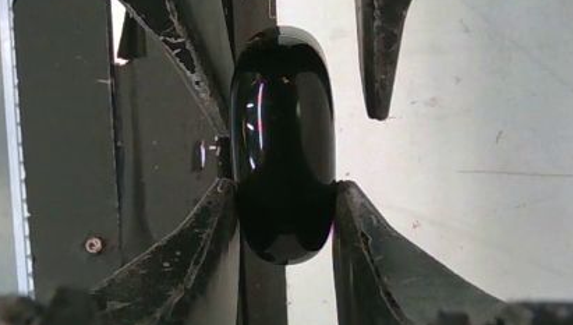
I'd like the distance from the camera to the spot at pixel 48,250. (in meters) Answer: around 0.356 m
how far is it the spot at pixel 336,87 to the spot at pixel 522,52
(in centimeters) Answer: around 9.6 cm
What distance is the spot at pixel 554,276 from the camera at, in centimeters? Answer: around 31.4 cm
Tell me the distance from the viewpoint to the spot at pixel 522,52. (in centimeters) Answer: around 30.0 cm
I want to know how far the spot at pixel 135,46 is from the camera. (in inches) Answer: around 13.0 in
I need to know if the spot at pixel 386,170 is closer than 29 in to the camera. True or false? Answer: true
